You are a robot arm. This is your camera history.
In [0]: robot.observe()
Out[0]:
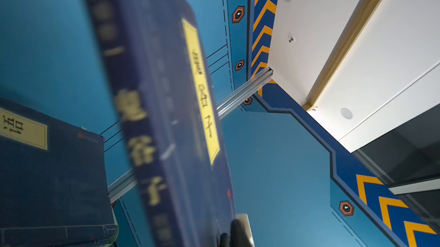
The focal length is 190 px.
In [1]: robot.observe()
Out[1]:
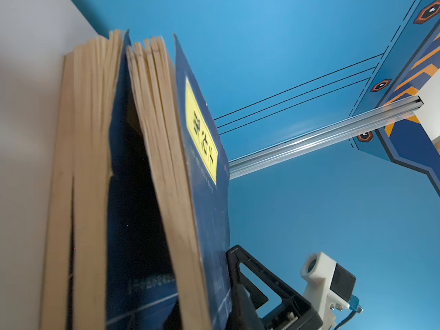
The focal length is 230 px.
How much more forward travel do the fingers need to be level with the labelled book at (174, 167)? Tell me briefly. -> Around 1.4 centimeters to go.
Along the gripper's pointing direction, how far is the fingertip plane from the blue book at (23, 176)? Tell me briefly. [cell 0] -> Roughly 6.4 centimeters ahead of the tips.
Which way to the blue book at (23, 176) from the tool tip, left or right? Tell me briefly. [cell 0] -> left
